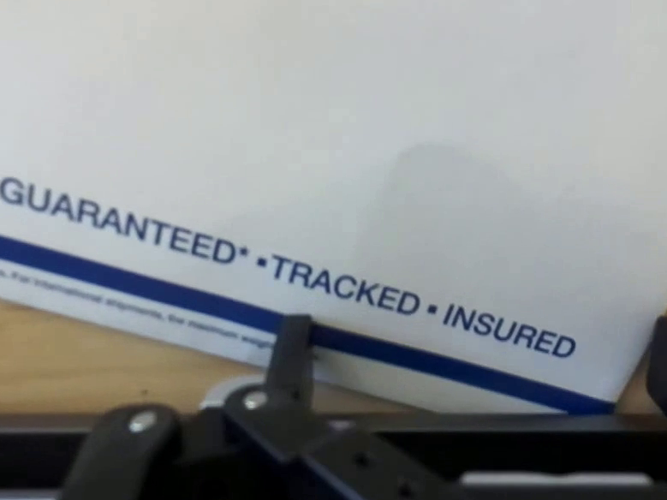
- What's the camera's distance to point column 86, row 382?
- 17.0 cm
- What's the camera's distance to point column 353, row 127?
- 14.7 cm
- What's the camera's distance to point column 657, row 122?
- 14.5 cm
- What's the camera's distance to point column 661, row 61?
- 14.0 cm
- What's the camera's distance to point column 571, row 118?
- 14.5 cm
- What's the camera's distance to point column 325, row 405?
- 17.1 cm
